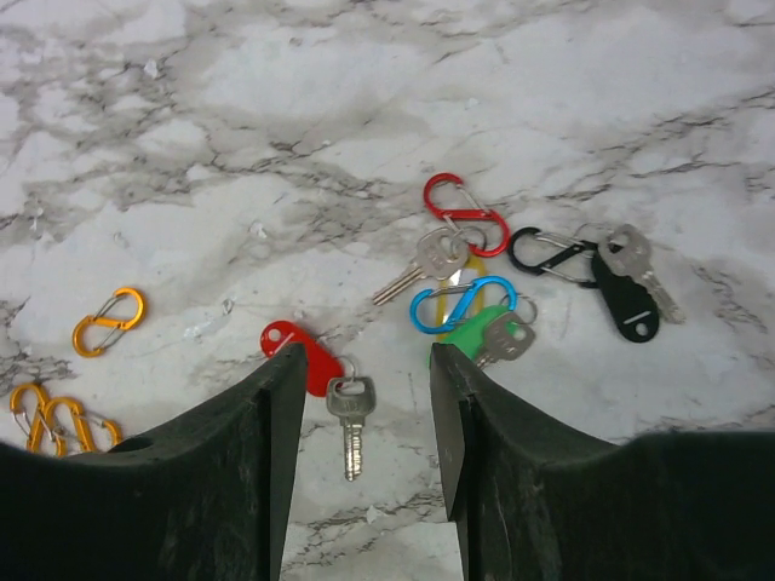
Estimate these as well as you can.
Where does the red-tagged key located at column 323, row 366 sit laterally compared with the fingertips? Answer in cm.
2.6 centimeters to the left.
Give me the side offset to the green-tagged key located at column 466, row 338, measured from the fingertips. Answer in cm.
4.4 centimeters to the right.
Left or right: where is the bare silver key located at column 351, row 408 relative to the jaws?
Left.
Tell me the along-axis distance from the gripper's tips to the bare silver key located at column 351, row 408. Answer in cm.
2.9 centimeters.
